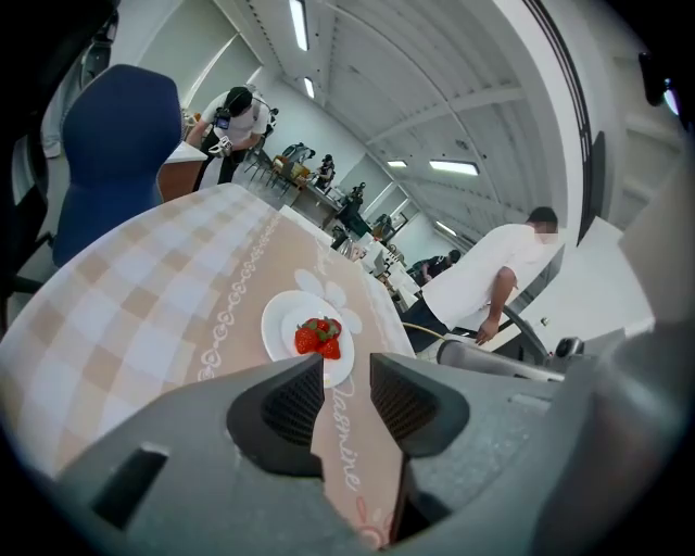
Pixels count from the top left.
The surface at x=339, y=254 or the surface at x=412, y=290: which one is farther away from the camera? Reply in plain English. Depth comparison of the surface at x=339, y=254 and the surface at x=412, y=290: the farther is the surface at x=412, y=290.
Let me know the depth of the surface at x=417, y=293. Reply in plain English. From where the picture was taken, the surface at x=417, y=293 is about 1.87 m away.
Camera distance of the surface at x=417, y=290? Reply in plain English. The surface at x=417, y=290 sits 1.90 m from the camera.
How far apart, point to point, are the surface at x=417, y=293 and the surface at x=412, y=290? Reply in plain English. Between the surface at x=417, y=293 and the surface at x=412, y=290, the distance is 0.08 m.
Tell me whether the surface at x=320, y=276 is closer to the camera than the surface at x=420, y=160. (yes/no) yes
